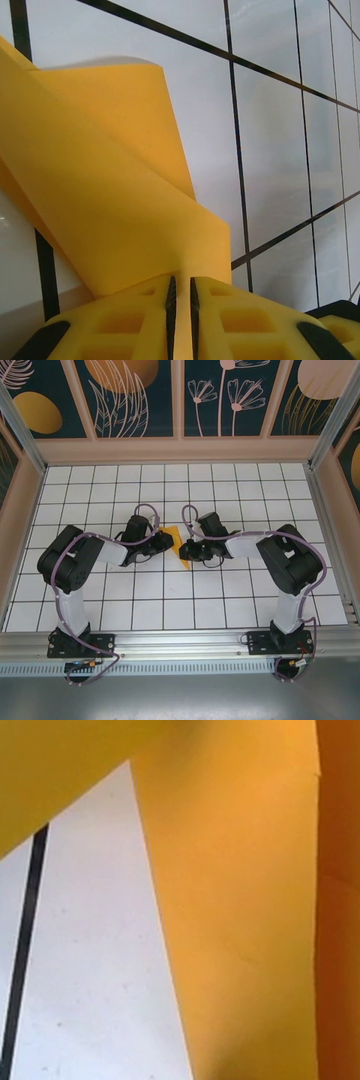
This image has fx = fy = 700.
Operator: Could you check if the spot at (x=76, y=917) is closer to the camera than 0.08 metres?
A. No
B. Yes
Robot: A
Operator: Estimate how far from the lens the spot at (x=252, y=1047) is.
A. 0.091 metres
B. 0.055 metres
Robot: A
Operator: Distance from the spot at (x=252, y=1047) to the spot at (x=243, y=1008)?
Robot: 0.005 metres
